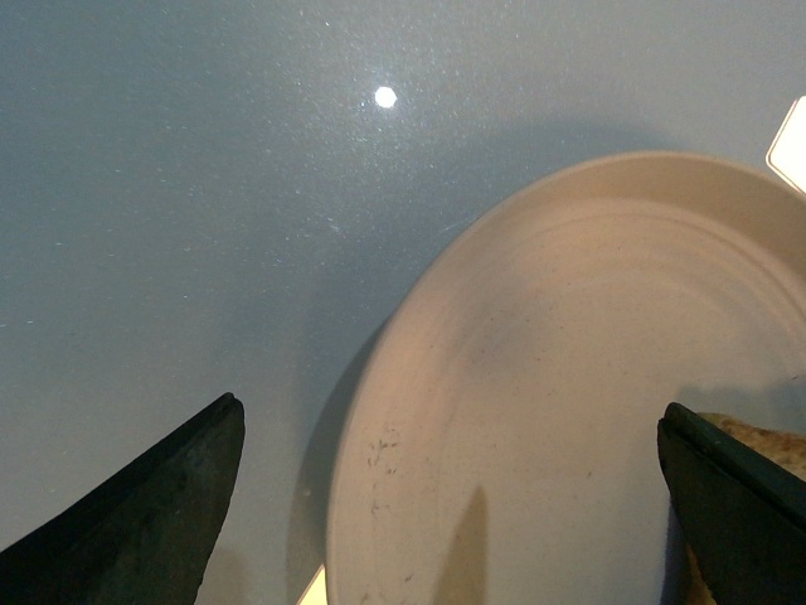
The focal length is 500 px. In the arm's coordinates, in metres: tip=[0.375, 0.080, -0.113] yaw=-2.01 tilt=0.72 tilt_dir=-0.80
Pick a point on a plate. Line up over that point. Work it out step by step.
Plate: pixel (554, 378)
Where the gripper would land: (391, 405)
Gap right in the image ≈ 0.058 m
Gap up in the image ≈ 0.008 m
Image right, in the arm's axes = (cos(yaw), sin(yaw)) = (cos(-2.01), sin(-2.01)) = (-0.425, -0.905)
Image up, in the arm's axes = (-sin(yaw), cos(yaw)) = (0.905, -0.425)
Move = gap right · image right + gap up · image up = 0.058 · (-0.425, -0.905) + 0.008 · (0.905, -0.425) = (-0.017, -0.056) m
Target = tip + move = (0.375, 0.080) + (-0.017, -0.056) = (0.358, 0.024) m
Distance to move = √((-0.017)² + (-0.056)²) = 0.059 m
Lined up before moving (within 0.02 m)? 0.059 ≥ 0.02, so no
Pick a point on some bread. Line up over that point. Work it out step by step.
Bread: pixel (786, 450)
Where the gripper would land: (391, 405)
Gap right in the image ≈ 0.125 m
Gap up in the image ≈ -0.012 m
Image right, in the arm's axes = (cos(yaw), sin(yaw)) = (cos(-2.01), sin(-2.01)) = (-0.425, -0.905)
Image up, in the arm's axes = (-sin(yaw), cos(yaw)) = (0.905, -0.425)
Move = gap right · image right + gap up · image up = 0.125 · (-0.425, -0.905) + (-0.012) · (0.905, -0.425) = (-0.064, -0.108) m
Target = tip + move = (0.375, 0.080) + (-0.064, -0.108) = (0.311, -0.028) m
Distance to move = √((-0.064)² + (-0.108)²) = 0.126 m
Lined up before moving (within 0.02 m)? 0.126 ≥ 0.02, so no
